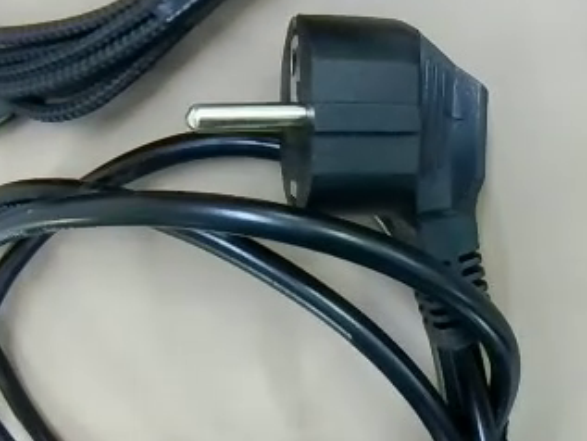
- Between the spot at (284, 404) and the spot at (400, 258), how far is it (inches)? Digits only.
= 2.7
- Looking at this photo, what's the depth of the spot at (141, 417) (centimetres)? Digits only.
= 18.3
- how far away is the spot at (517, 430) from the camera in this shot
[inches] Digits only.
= 6.1
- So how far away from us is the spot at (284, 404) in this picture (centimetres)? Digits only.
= 16.9
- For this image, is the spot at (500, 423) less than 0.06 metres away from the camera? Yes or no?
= No.
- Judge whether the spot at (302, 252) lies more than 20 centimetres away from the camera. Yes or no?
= No.
